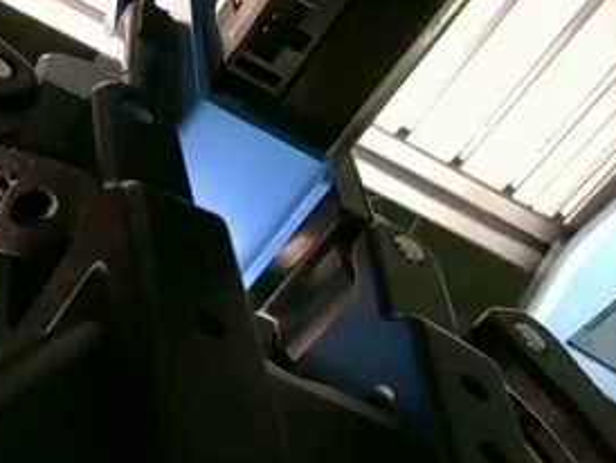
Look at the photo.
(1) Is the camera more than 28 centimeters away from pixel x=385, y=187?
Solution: Yes
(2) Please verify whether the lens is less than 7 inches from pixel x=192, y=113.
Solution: Yes
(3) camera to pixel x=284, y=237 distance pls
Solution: It's roughly 13.9 centimeters from the lens.
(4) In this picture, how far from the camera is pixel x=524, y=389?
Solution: I'd say 12.5 centimeters.
